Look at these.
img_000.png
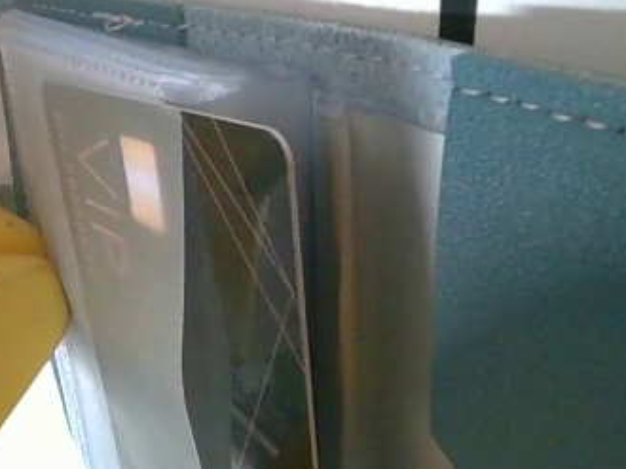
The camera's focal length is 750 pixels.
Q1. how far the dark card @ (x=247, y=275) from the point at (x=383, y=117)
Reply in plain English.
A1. The estimated distance from the point at (x=383, y=117) to the dark card @ (x=247, y=275) is 2.3cm.

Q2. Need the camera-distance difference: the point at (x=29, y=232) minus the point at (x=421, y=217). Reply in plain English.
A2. The depth gap between the point at (x=421, y=217) and the farther point at (x=29, y=232) is 5.2cm.

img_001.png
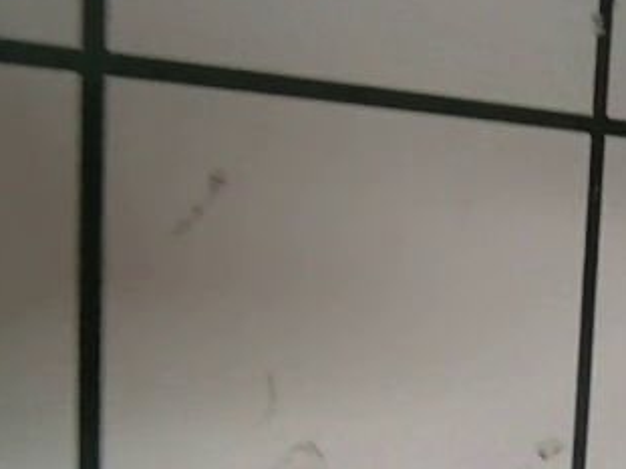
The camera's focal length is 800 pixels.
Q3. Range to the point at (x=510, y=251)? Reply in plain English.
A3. The point at (x=510, y=251) has a depth from the camera of 16.0cm.

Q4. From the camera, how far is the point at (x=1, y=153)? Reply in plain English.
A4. In this image, the depth of the point at (x=1, y=153) is roughly 13.6cm.

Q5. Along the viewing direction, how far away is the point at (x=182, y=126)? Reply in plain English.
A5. From the look of it, the point at (x=182, y=126) is 14.3cm from the camera.

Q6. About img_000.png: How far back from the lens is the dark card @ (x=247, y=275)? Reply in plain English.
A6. The z-distance from the camera to the dark card @ (x=247, y=275) is 8.4cm.

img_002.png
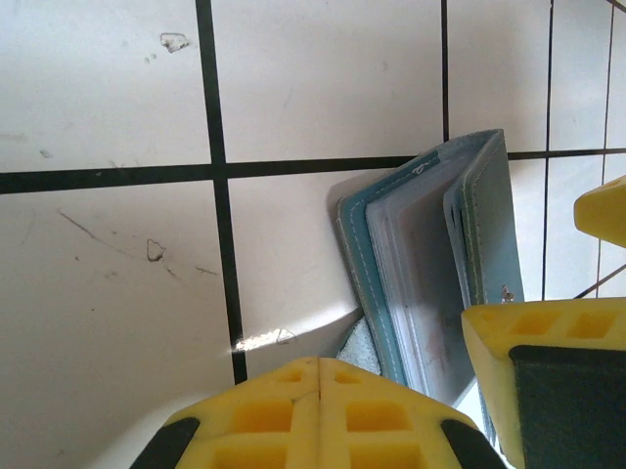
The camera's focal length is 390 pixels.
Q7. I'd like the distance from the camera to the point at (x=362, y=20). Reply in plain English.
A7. The distance from the camera to the point at (x=362, y=20) is 12.3cm.

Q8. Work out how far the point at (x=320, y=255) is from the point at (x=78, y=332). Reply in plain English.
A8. The point at (x=320, y=255) and the point at (x=78, y=332) are 6.7cm apart.

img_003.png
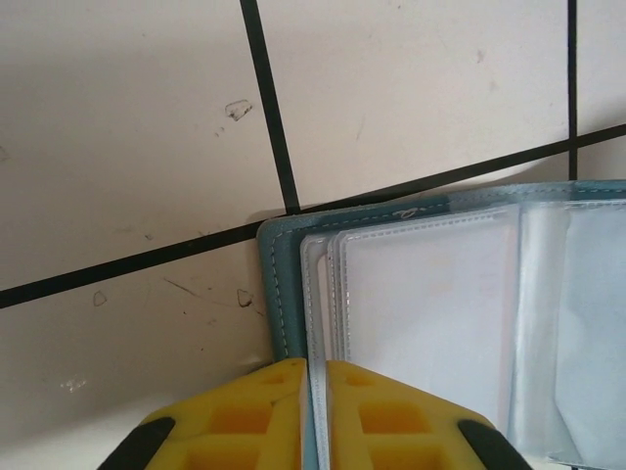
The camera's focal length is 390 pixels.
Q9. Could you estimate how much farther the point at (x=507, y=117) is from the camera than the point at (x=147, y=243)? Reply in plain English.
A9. Relative to the camera, the point at (x=507, y=117) is deeper than the point at (x=147, y=243) by 2.5cm.

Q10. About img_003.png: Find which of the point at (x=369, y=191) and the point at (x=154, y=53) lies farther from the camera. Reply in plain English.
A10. Looking at the point at (x=369, y=191) and the point at (x=154, y=53), the one further back is the point at (x=369, y=191).

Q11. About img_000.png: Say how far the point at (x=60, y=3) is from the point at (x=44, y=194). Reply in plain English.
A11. distance from the point at (x=60, y=3) to the point at (x=44, y=194) is roughly 3.0cm

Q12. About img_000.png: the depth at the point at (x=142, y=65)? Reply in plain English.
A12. The distance between the lens and the point at (x=142, y=65) is 8.5cm.

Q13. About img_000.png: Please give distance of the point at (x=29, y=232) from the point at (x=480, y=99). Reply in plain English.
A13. A straight line from the point at (x=29, y=232) to the point at (x=480, y=99) would be 9.0cm long.

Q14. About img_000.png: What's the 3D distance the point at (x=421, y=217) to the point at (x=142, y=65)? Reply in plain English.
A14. A string stretched from the point at (x=421, y=217) to the point at (x=142, y=65) would measure 3.6cm.

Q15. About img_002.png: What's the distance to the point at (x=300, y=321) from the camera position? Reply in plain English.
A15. The range from the camera to the point at (x=300, y=321) is 11.8cm.

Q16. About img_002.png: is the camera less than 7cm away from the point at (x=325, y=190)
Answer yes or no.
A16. no

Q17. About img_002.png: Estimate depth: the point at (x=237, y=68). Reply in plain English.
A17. Seen from the camera, the point at (x=237, y=68) lies at a depth of 9.8cm.

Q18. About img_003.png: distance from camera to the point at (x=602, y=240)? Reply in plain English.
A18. The range from the camera to the point at (x=602, y=240) is 11.7cm.

